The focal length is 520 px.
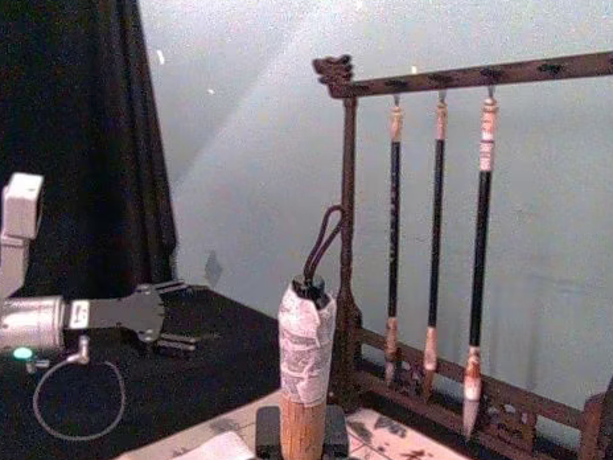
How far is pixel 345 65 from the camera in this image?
490mm

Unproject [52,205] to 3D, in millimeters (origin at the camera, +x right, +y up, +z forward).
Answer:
(-508, 49, 1012)

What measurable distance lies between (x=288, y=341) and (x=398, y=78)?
358 mm

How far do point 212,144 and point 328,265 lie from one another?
1.137 ft

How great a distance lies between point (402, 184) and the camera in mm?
619

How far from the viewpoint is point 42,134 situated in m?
0.992

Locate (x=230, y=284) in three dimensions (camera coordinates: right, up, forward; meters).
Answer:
(-0.143, -0.104, 0.972)

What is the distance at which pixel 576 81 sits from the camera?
0.456 m

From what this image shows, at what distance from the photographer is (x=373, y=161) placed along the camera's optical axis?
0.649 metres

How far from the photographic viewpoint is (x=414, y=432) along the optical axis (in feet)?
1.718

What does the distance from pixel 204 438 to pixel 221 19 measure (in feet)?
2.124

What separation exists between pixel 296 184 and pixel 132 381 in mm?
357

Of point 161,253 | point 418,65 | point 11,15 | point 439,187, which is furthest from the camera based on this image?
point 161,253

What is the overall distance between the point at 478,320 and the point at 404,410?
20.7cm

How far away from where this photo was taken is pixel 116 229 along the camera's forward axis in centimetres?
109.3

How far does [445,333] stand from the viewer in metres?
0.603

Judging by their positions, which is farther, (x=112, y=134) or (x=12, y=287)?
(x=112, y=134)

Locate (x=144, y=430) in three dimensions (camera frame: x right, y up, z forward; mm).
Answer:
(-173, -215, 538)

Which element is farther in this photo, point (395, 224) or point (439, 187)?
point (395, 224)

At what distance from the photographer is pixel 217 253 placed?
0.992 m

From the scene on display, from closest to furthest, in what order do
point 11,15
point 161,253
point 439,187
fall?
1. point 439,187
2. point 11,15
3. point 161,253

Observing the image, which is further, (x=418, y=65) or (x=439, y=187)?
(x=418, y=65)

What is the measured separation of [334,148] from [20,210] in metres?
0.409
